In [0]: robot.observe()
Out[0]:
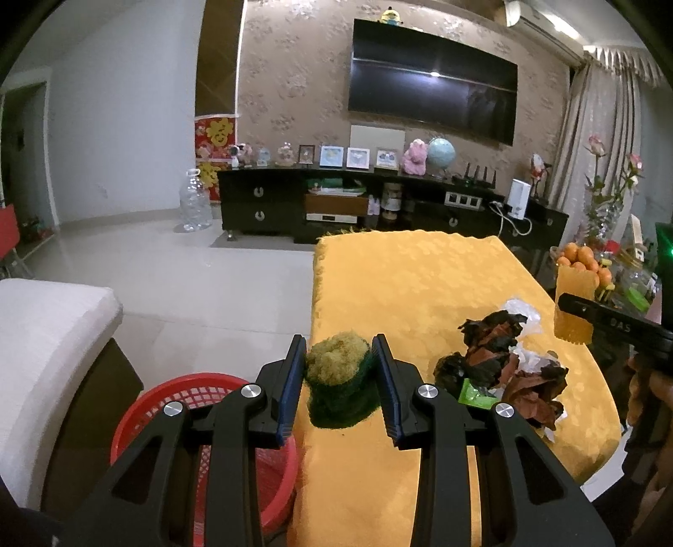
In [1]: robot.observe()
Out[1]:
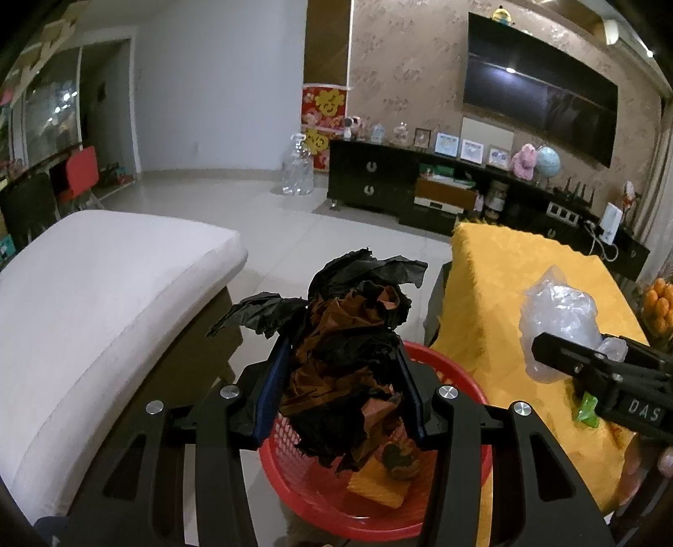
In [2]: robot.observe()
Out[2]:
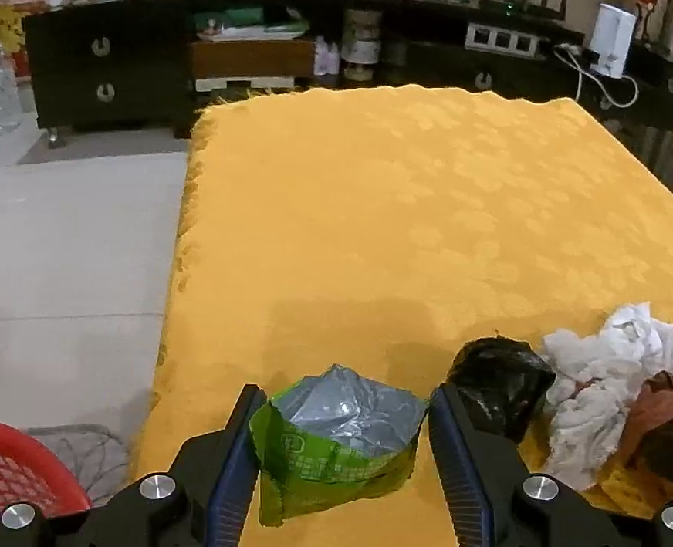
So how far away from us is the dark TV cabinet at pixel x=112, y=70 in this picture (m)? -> Looks like 1.17 m.
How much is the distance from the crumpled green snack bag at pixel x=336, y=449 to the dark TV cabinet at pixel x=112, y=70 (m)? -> Approximately 1.39 m.
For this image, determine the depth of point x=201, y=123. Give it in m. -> I'd estimate 0.49 m.
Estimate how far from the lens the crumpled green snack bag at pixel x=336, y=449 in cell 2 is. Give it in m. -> Estimated at 0.10 m.
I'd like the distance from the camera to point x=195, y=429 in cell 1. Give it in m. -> Maybe 0.06 m.
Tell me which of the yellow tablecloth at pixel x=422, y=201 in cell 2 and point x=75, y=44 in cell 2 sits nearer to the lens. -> The yellow tablecloth at pixel x=422, y=201 in cell 2 is closer.
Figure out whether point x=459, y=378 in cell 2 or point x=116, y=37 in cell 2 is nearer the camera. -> It's point x=459, y=378 in cell 2.
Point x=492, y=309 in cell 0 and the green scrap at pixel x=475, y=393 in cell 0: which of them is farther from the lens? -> Point x=492, y=309 in cell 0 is further away.
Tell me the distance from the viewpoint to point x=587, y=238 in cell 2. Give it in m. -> It's 0.38 m away.
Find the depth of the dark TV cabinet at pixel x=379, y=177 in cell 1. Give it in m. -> The dark TV cabinet at pixel x=379, y=177 in cell 1 sits about 1.35 m away.
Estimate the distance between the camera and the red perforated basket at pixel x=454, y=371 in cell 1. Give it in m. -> It's roughly 0.24 m from the lens.
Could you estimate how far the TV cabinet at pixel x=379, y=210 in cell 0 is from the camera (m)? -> It's about 1.64 m away.
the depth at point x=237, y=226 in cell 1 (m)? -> Around 1.38 m.
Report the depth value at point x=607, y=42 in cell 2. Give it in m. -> 1.25 m from the camera.
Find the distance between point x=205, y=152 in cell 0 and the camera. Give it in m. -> Depth: 1.56 m.
